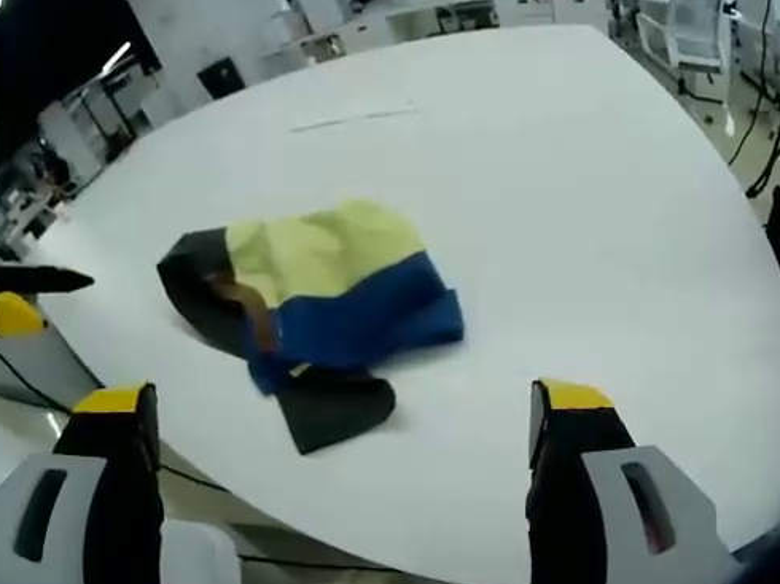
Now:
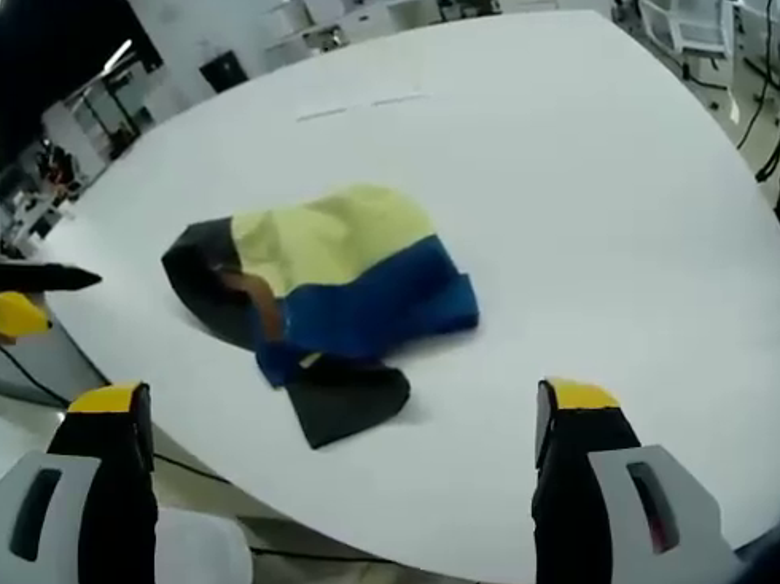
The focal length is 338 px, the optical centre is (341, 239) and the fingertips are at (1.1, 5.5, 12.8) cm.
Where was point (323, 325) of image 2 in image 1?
[314, 336]
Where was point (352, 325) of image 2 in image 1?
[342, 337]
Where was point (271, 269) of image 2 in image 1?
[264, 280]
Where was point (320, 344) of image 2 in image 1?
[311, 354]
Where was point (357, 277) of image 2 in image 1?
[347, 291]
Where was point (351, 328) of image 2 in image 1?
[340, 340]
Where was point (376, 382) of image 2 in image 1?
[363, 392]
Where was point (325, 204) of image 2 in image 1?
[317, 218]
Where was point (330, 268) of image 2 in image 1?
[321, 281]
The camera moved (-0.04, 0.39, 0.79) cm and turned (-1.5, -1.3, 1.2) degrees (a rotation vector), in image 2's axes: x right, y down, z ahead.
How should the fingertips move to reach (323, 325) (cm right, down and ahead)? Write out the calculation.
Match in image 1: (314, 336)
Lens distortion: small
Corrected for the turn = (314, 336) rotated by (1.5, 1.3, -1.2) degrees = (324, 327)
Disparity in y = 327 − 325 = 2 px, too small to triangulate
Depth ≈ 23.0 cm
Right of the camera ≈ -1.3 cm
Down from the camera ≈ 6.0 cm
From the fingertips = (right, down, depth) − fingertips = (-1.3, 6.0, 23.0) − (1.1, 5.5, 12.8) = (-2.4, 0.5, 10.2) cm
Between the fingers? no
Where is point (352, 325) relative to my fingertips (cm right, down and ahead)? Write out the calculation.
Match in image 1: (342, 337)
Lens distortion: small
Corrected for the turn = (342, 337) rotated by (1.5, 1.3, -1.2) degrees = (352, 327)
Disparity in y = 327 − 325 = 2 px, too small to triangulate
Depth ≈ 23.0 cm
Right of the camera ≈ 0.8 cm
Down from the camera ≈ 6.0 cm
From the fingertips = (right, down, depth) − fingertips = (0.8, 6.0, 23.0) − (1.1, 5.5, 12.8) = (-0.3, 0.5, 10.2) cm
Between the fingers? no
